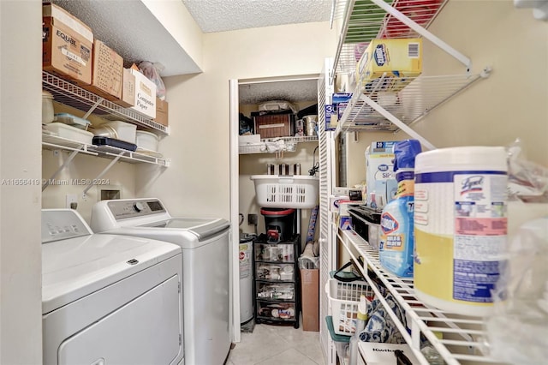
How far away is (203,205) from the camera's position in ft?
7.24

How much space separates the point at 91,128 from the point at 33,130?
1.40m

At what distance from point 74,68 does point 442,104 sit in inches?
65.4

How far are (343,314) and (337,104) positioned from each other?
1040 mm

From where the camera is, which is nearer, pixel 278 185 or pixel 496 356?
pixel 496 356

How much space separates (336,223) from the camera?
1358 mm

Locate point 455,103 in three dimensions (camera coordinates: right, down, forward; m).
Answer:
(0.53, -0.23, 0.70)

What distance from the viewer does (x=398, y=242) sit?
541 mm

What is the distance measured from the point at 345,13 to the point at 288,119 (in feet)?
5.82

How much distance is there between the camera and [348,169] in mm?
1532

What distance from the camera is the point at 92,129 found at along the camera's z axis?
5.44 ft

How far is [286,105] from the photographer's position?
2613 mm

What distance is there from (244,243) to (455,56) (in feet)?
6.87

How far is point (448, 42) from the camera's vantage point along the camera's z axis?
2.37 ft

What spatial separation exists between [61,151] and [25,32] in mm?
1355

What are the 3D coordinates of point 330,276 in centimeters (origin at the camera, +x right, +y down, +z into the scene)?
(34, 56, 146)

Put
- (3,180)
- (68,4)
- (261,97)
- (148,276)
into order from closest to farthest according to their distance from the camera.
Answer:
(3,180), (148,276), (68,4), (261,97)

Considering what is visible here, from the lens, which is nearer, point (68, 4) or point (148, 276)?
point (148, 276)

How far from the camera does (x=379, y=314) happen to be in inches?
35.7

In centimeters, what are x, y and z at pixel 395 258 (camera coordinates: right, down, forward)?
(27, 17, 54)

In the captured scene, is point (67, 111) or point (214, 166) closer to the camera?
point (67, 111)

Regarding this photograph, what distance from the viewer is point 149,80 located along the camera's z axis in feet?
6.24

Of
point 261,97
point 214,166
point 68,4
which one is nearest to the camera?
point 68,4
